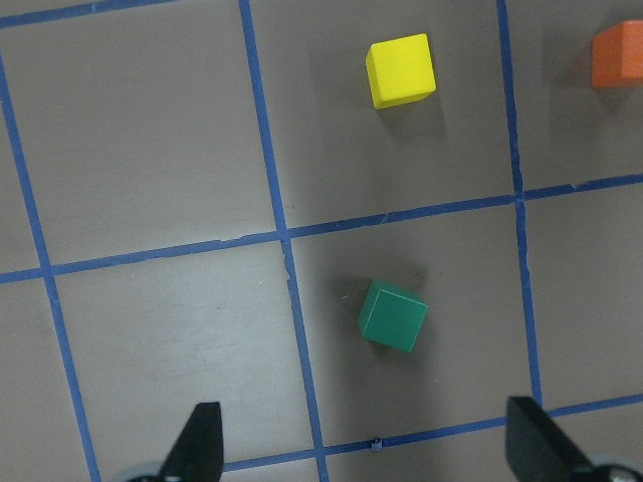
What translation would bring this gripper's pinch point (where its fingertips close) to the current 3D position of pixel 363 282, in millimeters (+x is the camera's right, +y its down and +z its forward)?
(27, -14, 321)

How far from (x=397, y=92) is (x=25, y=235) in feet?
1.27

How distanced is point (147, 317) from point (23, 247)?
0.460 feet

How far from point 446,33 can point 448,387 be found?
0.36m

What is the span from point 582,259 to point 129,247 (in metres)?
0.47

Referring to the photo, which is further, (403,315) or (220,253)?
(220,253)

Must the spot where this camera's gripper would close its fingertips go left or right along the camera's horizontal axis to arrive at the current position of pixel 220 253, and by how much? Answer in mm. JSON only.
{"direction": "left", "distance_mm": 119}

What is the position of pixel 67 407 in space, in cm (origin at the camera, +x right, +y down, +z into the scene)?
(-27.2, 17.6, 48.8)

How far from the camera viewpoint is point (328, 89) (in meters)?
0.46

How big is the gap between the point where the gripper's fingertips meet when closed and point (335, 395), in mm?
352

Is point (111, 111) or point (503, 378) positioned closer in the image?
point (111, 111)

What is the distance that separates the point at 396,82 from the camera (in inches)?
16.09

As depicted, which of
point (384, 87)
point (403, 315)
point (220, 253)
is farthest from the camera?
point (220, 253)

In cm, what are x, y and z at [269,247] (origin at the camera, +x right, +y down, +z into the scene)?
(-5.7, 0.8, 47.3)

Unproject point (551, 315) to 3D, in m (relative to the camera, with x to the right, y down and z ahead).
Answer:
(0.239, 0.080, 0.493)

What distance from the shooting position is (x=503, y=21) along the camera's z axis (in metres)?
0.45

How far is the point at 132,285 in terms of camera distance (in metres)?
0.47

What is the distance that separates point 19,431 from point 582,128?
66.4 centimetres

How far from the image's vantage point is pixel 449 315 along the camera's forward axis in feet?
1.60

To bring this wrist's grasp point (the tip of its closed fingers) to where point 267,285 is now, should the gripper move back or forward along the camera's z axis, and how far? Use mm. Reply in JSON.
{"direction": "forward", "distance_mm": 318}

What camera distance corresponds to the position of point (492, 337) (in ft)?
1.62

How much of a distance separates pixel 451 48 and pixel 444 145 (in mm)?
93

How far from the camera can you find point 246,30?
0.45 m

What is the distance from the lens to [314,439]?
0.50 metres

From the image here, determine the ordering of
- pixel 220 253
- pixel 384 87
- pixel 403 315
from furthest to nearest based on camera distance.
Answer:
pixel 220 253, pixel 403 315, pixel 384 87

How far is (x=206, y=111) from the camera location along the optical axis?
45.4 centimetres
